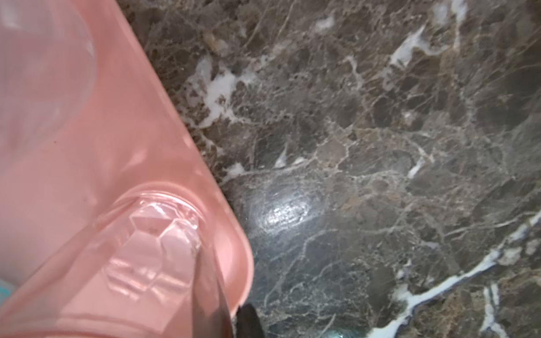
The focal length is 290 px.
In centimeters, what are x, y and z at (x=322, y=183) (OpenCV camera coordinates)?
(2.5, 0.7, 15.2)

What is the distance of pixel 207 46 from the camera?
0.401 ft

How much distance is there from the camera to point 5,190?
114mm

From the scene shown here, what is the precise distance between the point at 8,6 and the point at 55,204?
7.7 centimetres

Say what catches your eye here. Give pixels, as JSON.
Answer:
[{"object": "pink glass", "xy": [85, 304]}]

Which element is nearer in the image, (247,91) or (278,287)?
(247,91)

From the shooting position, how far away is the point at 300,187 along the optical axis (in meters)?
0.15

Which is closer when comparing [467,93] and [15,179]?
[15,179]

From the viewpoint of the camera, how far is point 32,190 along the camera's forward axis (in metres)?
0.12

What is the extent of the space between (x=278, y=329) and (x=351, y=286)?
1.83 inches

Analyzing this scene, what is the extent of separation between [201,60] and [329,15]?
60mm

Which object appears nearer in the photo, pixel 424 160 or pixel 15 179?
pixel 15 179

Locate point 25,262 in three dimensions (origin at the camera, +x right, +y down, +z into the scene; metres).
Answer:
(-0.115, 0.041, 0.125)

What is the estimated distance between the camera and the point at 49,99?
108mm

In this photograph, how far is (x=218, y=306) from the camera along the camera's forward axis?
89 millimetres

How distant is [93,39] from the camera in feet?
0.35

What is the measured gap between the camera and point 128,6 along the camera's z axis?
0.11m

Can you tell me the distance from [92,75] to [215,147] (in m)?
0.06
